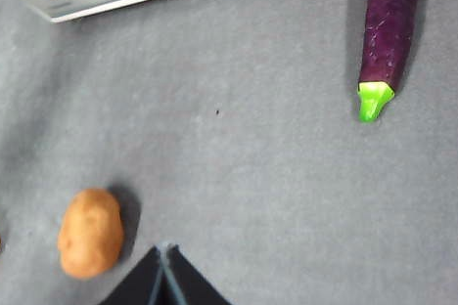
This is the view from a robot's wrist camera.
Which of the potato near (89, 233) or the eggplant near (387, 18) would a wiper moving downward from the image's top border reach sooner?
The eggplant.

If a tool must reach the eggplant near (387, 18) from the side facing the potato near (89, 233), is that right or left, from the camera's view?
Left.

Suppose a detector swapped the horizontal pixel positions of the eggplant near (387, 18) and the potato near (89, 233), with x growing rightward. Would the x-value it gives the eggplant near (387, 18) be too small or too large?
Too small.

